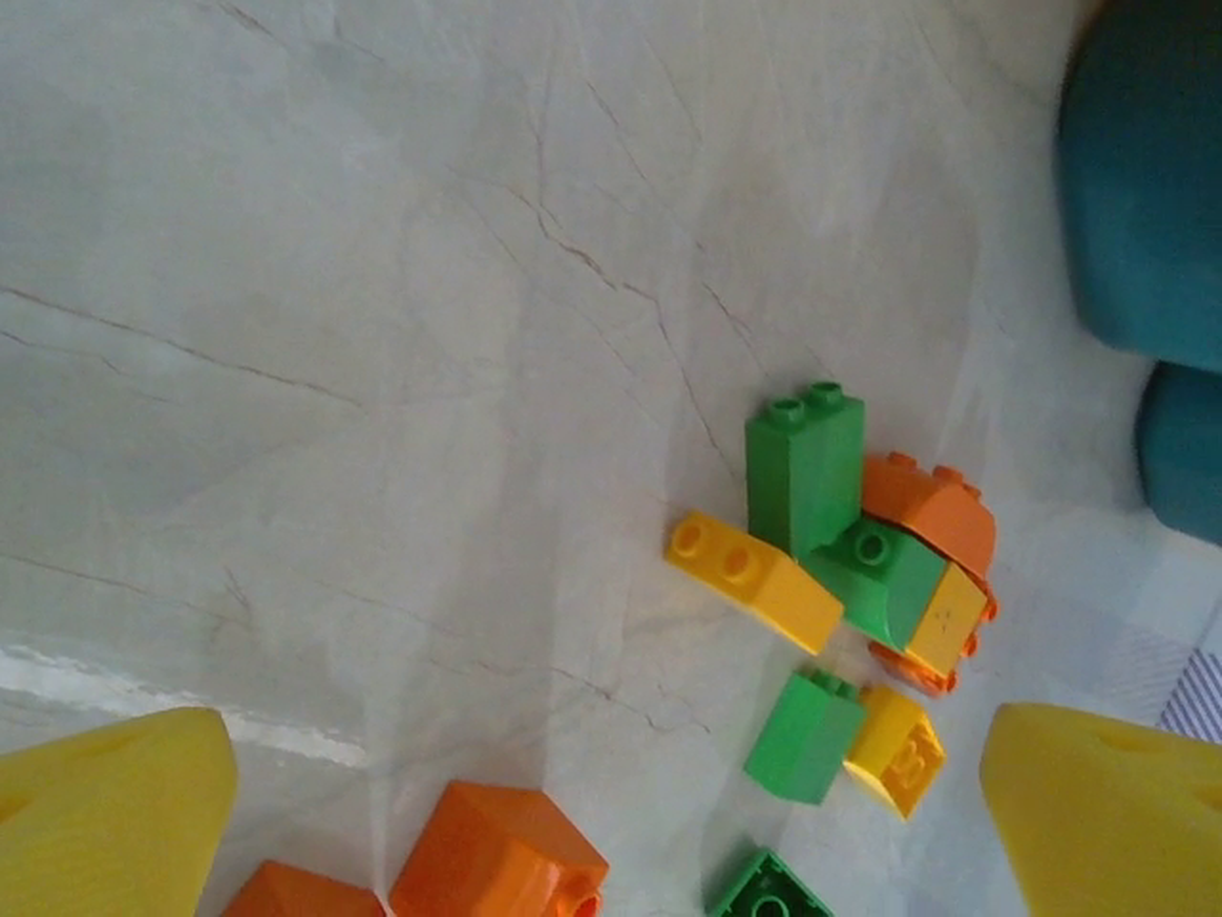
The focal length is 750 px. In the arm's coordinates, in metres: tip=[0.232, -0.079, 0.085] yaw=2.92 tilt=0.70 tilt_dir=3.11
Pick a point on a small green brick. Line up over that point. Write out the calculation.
Small green brick: at (881, 568)
Going straight down, the gripper lands at: (371, 553)
Error right in the image: about 0.134 m
Error up in the image: about -0.035 m
Image right, in the arm's axes = (cos(yaw), sin(yaw)) = (cos(2.92), sin(2.92)) = (-0.976, 0.220)
Image up, in the arm's axes = (-sin(yaw), cos(yaw)) = (-0.220, -0.976)
Move = error right * image right + error up * image up = 0.134 * (-0.976, 0.220) + (-0.035) * (-0.220, -0.976) = (-0.123, 0.064) m
Target = tip + move = (0.232, -0.079) + (-0.123, 0.064) = (0.109, -0.015) m
Distance to move = sqrt((-0.123)^2 + 0.064^2) = 0.139 m
Already lined up (within 0.02 m)? 0.139 >= 0.02, so no
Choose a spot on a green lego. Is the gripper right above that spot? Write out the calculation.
Green lego: at (804, 440)
Going straight down, the gripper lands at: (371, 553)
Error right in the image: about 0.110 m
Error up in the image: about 0.005 m
Image right, in the arm's axes = (cos(yaw), sin(yaw)) = (cos(2.92), sin(2.92)) = (-0.976, 0.220)
Image up, in the arm's axes = (-sin(yaw), cos(yaw)) = (-0.220, -0.976)
Move = error right * image right + error up * image up = 0.110 * (-0.976, 0.220) + 0.005 * (-0.220, -0.976) = (-0.108, 0.019) m
Target = tip + move = (0.232, -0.079) + (-0.108, 0.019) = (0.124, -0.060) m
Distance to move = sqrt((-0.108)^2 + 0.019^2) = 0.110 m
Lined up (within 0.02 m)? 0.110 >= 0.02, so no
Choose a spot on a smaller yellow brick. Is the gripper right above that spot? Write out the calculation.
Smaller yellow brick: at (715, 553)
Going straight down, the gripper lands at: (371, 553)
Error right in the image: about 0.078 m
Error up in the image: about -0.017 m
Image right, in the arm's axes = (cos(yaw), sin(yaw)) = (cos(2.92), sin(2.92)) = (-0.976, 0.220)
Image up, in the arm's axes = (-sin(yaw), cos(yaw)) = (-0.220, -0.976)
Move = error right * image right + error up * image up = 0.078 * (-0.976, 0.220) + (-0.017) * (-0.220, -0.976) = (-0.072, 0.034) m
Target = tip + move = (0.232, -0.079) + (-0.072, 0.034) = (0.160, -0.045) m
Distance to move = sqrt((-0.072)^2 + 0.034^2) = 0.080 m
Lined up (within 0.02 m)? 0.080 >= 0.02, so no
